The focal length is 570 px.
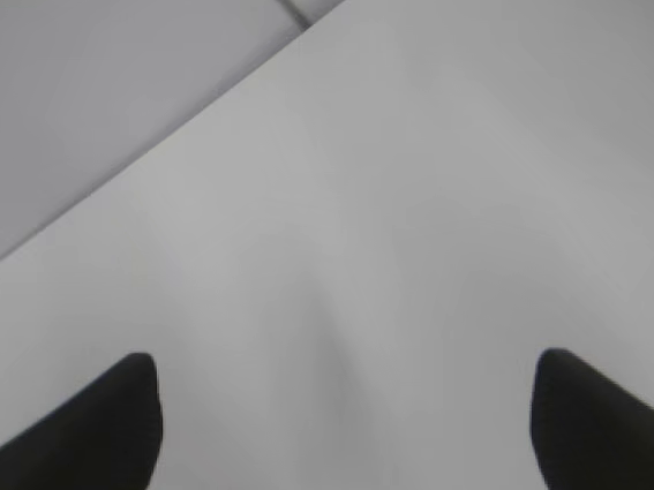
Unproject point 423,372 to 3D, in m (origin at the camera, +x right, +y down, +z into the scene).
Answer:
(0.042, 0.055, 0.247)

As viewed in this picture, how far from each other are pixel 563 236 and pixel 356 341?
102 mm

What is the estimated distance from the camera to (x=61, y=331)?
365 millimetres

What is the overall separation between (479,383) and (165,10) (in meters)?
0.240

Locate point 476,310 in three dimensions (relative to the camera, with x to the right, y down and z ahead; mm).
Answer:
(64, 28, 244)

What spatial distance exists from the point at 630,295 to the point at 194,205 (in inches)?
9.31

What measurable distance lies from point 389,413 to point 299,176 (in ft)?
0.440

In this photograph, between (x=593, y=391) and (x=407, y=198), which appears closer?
(x=593, y=391)

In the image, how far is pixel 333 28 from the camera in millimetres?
332

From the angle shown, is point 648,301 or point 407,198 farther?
point 407,198

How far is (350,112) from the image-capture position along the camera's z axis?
12.14 inches

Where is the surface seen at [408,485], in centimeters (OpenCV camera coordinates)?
(3.4, 9.9, 23.7)

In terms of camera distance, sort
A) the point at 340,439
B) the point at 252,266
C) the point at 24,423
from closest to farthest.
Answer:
the point at 340,439 < the point at 252,266 < the point at 24,423

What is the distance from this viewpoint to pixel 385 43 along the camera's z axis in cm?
31.1

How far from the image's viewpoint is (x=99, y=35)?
0.293 meters

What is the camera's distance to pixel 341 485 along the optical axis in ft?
0.821

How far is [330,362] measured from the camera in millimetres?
270

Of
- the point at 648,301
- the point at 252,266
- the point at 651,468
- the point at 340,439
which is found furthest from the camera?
the point at 252,266

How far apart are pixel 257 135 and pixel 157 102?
0.213 feet

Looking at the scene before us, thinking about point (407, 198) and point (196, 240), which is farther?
point (196, 240)

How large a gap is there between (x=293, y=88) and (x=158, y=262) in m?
0.132

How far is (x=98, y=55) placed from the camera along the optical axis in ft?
0.991

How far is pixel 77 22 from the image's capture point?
0.929ft
